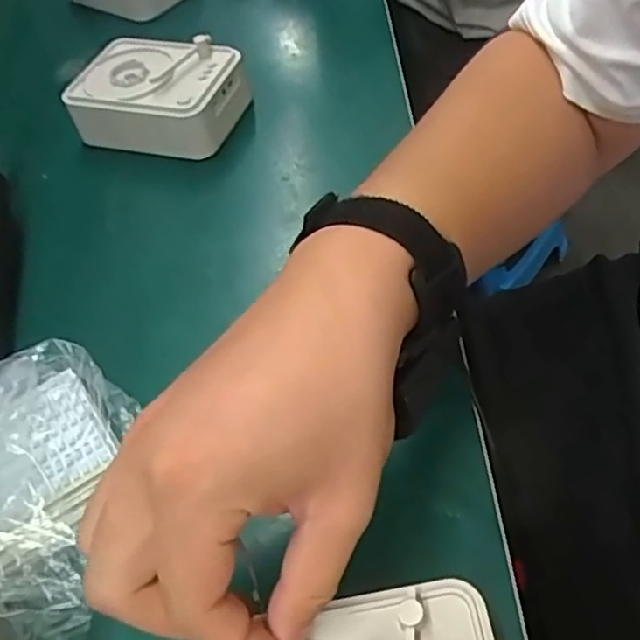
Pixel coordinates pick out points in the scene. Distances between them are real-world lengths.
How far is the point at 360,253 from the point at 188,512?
0.11 m

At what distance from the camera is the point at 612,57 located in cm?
31.5

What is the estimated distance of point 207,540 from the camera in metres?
0.22

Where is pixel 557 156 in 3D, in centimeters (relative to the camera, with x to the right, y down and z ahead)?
(12.8, -8.8, 34.9)

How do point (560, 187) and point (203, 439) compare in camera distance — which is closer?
point (203, 439)

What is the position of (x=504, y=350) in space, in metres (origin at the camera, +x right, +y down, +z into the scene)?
(0.140, 0.023, 0.491)

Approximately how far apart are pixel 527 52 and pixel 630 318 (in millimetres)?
216

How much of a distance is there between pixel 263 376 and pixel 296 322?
26mm

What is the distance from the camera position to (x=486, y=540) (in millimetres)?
328

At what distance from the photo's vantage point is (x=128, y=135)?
553 mm

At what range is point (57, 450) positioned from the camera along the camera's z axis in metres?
0.38

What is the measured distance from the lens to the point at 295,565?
248 millimetres

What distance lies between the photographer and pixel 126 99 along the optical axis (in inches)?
21.33

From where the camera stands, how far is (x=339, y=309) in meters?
0.25

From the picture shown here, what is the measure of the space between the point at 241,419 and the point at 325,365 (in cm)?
3.5

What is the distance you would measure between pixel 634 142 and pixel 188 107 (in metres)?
0.33

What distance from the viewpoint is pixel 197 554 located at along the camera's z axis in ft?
0.71

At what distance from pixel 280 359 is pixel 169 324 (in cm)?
24.3

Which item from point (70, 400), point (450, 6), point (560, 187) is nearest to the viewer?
point (560, 187)

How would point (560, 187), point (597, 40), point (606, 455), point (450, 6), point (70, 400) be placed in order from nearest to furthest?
point (597, 40) → point (560, 187) → point (70, 400) → point (606, 455) → point (450, 6)

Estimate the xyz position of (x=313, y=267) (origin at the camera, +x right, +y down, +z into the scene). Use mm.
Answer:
(-2, -20, 265)

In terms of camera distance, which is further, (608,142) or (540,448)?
(540,448)
